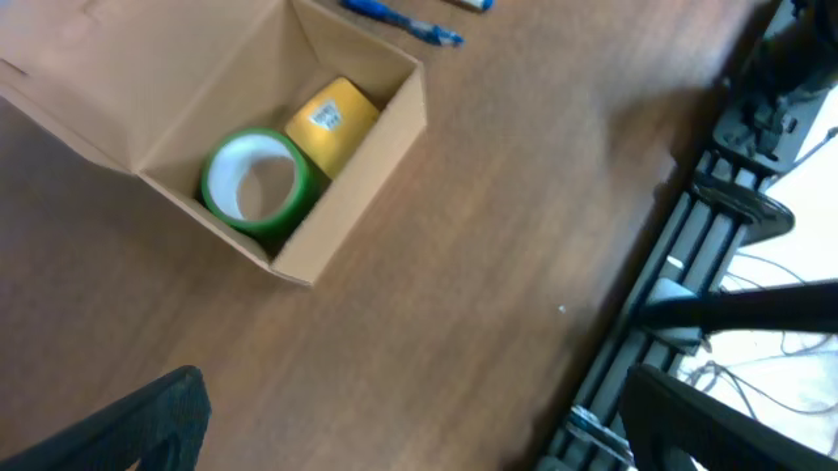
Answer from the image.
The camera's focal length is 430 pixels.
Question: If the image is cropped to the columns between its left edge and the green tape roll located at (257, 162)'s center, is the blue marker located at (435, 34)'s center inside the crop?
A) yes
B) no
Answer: B) no

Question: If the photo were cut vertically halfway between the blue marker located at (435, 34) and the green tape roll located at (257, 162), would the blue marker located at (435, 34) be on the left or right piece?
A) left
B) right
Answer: B) right

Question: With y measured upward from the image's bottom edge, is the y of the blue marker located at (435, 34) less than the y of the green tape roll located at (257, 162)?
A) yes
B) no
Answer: B) no

